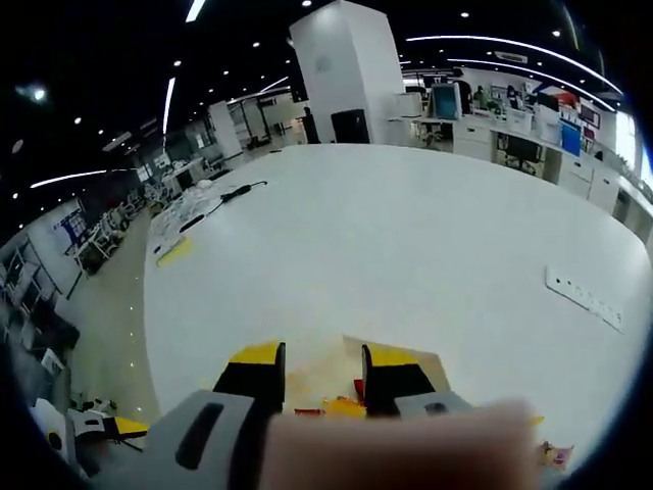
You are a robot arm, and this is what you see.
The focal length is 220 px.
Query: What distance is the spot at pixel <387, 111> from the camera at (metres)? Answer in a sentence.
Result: Its depth is about 2.32 meters.
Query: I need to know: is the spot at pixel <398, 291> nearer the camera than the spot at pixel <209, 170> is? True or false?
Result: true
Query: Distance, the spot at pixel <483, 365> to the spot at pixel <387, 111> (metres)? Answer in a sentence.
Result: The distance is about 2.96 meters.
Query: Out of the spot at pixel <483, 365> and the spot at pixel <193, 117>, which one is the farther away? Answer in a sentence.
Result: That's the spot at pixel <193, 117>.
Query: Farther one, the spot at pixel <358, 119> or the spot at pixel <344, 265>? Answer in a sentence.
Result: The more distant is the spot at pixel <358, 119>.
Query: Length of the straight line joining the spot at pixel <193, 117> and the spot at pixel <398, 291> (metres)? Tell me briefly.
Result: Around 6.97 meters, point to point.
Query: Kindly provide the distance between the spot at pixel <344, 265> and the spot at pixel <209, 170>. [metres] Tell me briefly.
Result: Best guess: 5.52 meters.
